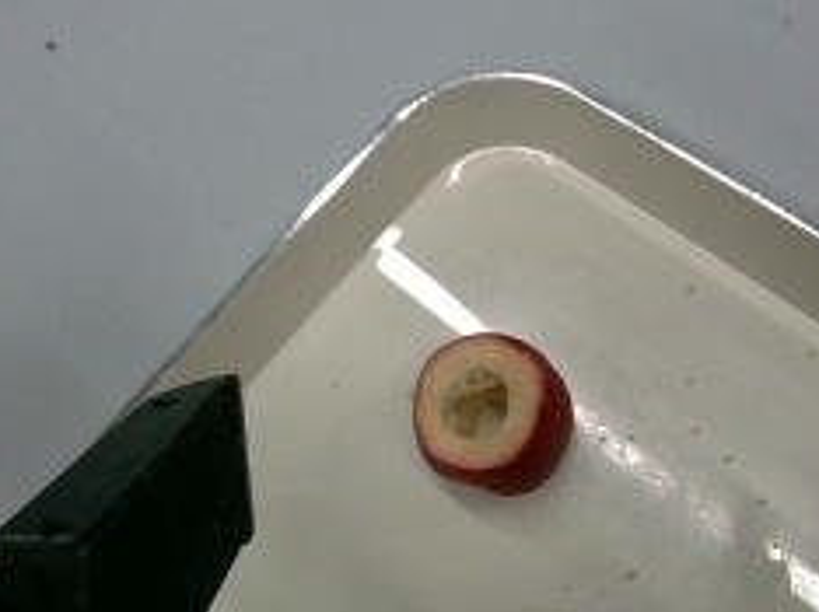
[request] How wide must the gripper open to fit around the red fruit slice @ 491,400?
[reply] 30 millimetres.
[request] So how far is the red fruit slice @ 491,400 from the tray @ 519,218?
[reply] 50 millimetres.
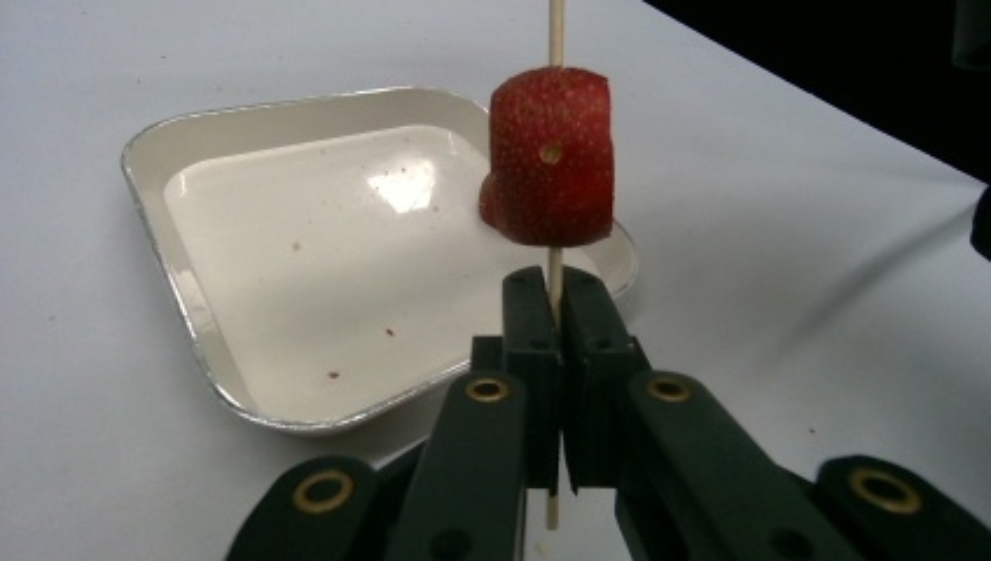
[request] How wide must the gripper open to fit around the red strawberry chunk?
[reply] 19 millimetres.
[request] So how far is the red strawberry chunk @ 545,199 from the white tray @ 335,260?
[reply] 121 millimetres.
